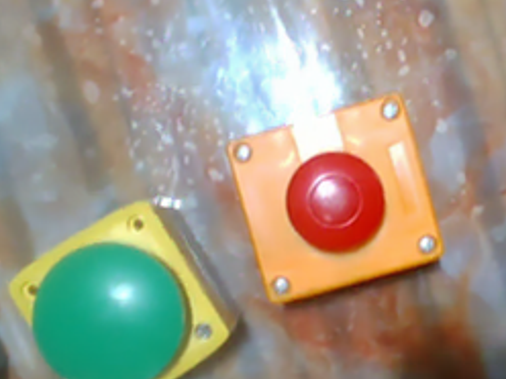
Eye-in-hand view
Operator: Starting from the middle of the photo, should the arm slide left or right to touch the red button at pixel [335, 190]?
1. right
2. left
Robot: 1. right
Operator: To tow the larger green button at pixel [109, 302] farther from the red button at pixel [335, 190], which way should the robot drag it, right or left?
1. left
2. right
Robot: 1. left
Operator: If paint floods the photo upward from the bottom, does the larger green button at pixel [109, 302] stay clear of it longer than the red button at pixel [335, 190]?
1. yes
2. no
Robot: 2. no
